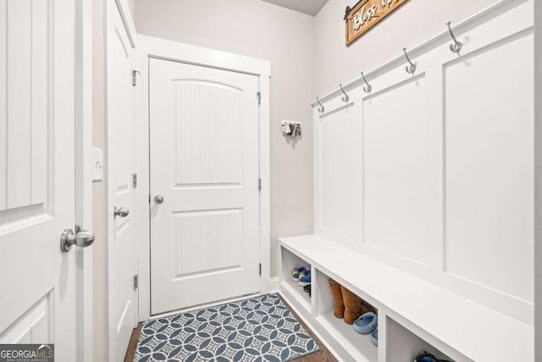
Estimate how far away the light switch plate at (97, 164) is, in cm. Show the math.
Edges: (97, 148), (97, 181)
Physical span across the line of sight ≈ 13.3 cm
Apparent span = 181 − 148 = 33 px
Focal length ≈ 250 px
Distance = focal length × physical span / apparent span = 250 × 13.3 / 33 = 100.8 cm
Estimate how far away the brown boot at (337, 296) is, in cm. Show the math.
Edges: (334, 280), (340, 318)
Physical span across the line of sight ≈ 25.7 cm
Apparent span = √((340 − 334)² + (318 − 280)²) = 38 px
Distance = focal length × physical span / apparent span = 250 × 25.7 / 38 = 169.1 cm
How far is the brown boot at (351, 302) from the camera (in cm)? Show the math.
Edges: (347, 288), (349, 324)
Physical span across the line of sight ≈ 22.8 cm
Apparent span = √((349 − 347)² + (324 − 288)²) = 36 px
Distance = focal length × physical span / apparent span = 250 × 22.8 / 36 = 158.3 cm
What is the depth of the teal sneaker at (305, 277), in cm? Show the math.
Edges: (304, 269), (304, 286)
Physical span across the line of sight ≈ 14.1 cm
Apparent span = 286 − 269 = 17 px
Distance = focal length × physical span / apparent span = 250 × 14.1 / 17 = 207.4 cm
